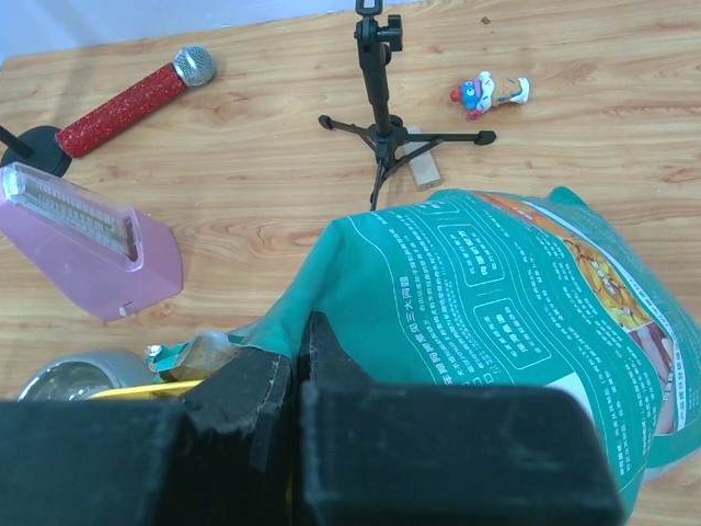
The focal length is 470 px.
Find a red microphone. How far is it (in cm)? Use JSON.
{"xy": [188, 71], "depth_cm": 60.7}
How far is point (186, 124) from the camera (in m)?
0.62
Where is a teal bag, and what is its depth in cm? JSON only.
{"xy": [479, 289], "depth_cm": 15.9}
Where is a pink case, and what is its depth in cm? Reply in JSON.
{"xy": [112, 285], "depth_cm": 47.8}
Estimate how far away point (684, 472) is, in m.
0.36
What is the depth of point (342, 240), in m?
0.16
